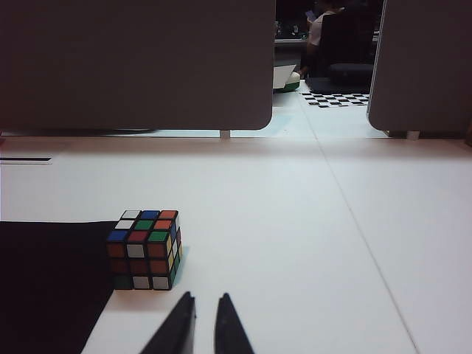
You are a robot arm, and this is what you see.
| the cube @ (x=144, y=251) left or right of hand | Left |
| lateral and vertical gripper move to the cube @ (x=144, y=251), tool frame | Left 8.2cm; down 13.9cm |
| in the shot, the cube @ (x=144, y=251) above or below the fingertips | Above |
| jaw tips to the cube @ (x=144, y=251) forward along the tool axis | 16.4cm |
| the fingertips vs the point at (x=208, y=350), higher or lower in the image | Higher |
